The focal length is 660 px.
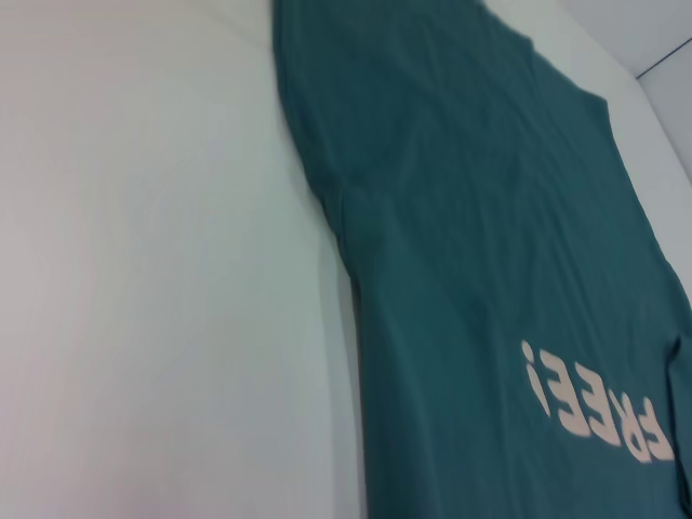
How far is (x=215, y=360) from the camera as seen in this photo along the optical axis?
0.240 metres

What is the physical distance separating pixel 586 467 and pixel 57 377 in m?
0.306

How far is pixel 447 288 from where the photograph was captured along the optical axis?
14.79 inches

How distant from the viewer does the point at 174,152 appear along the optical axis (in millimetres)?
282

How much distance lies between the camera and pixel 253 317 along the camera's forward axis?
26.4 cm

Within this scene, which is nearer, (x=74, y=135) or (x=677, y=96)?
(x=74, y=135)

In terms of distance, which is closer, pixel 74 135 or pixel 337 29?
pixel 74 135

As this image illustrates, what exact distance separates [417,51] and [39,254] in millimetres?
397

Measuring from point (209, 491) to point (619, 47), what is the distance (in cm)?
115.9

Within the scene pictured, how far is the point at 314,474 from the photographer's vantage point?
245mm

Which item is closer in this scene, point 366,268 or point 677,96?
point 366,268

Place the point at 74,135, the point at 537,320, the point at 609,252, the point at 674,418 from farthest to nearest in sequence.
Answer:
the point at 609,252, the point at 674,418, the point at 537,320, the point at 74,135

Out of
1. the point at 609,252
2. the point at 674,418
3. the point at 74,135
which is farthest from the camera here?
the point at 609,252

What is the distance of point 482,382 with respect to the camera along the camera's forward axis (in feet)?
1.155

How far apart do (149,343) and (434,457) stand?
0.139m

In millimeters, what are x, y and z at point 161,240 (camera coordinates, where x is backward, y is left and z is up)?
(-252, 68, 9)

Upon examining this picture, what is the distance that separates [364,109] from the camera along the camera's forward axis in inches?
16.59

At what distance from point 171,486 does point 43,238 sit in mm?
90

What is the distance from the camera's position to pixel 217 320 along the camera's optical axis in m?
0.250

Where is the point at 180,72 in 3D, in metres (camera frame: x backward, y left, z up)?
(-0.315, 0.075, 0.091)

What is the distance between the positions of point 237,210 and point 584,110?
0.633 m

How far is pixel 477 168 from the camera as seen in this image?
1.637ft

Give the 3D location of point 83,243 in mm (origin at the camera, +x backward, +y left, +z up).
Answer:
(-227, 87, 7)
